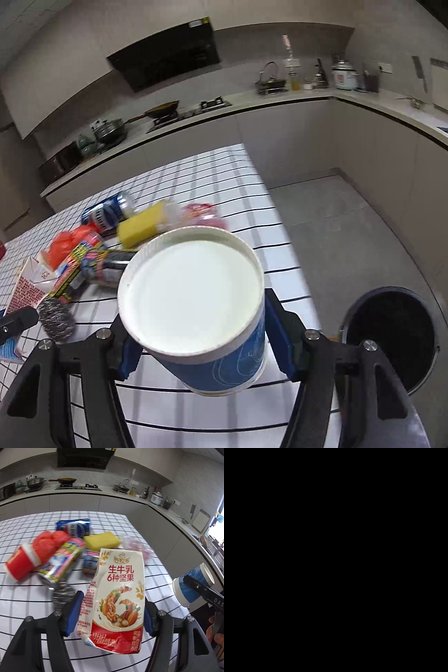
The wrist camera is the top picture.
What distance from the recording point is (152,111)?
61.17 inches

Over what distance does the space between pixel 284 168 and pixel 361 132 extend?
76.9 cm

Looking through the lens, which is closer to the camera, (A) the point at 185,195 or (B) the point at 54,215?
(A) the point at 185,195

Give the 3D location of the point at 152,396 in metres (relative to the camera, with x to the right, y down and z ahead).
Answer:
(-0.062, 0.157, 0.137)

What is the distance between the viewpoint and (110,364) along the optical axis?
0.182ft

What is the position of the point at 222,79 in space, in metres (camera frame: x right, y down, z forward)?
(0.022, -1.398, 1.686)

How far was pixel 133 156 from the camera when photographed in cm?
157.8

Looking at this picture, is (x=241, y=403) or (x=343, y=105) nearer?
(x=241, y=403)

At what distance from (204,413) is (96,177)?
2.002 meters

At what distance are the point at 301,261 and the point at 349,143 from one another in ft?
3.402

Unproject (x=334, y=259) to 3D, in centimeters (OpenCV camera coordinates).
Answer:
(69.2, 20.9, 117.8)

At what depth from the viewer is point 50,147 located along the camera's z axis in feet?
5.955

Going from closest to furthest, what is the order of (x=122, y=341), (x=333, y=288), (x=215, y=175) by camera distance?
1. (x=122, y=341)
2. (x=215, y=175)
3. (x=333, y=288)

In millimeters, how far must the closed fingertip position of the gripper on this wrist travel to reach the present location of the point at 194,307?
68

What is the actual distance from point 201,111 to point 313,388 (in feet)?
5.833

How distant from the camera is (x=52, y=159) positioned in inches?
62.43

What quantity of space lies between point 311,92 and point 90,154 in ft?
7.287

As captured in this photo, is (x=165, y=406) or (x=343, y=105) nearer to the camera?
(x=165, y=406)

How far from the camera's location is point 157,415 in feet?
0.397

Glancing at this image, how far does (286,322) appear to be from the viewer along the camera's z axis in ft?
0.256

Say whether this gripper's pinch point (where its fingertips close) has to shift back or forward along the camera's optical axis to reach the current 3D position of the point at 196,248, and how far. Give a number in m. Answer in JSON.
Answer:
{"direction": "back", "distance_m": 0.047}

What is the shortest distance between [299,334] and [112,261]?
0.720 feet

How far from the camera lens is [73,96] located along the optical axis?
130.1 centimetres

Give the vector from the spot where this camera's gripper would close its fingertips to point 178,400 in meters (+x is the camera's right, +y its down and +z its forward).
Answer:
(-0.026, 0.108, 0.006)

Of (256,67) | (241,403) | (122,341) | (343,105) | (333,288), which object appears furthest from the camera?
(256,67)

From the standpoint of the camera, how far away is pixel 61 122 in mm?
1674

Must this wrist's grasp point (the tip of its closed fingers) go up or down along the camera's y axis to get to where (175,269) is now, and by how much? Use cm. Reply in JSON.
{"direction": "up", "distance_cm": 2.9}
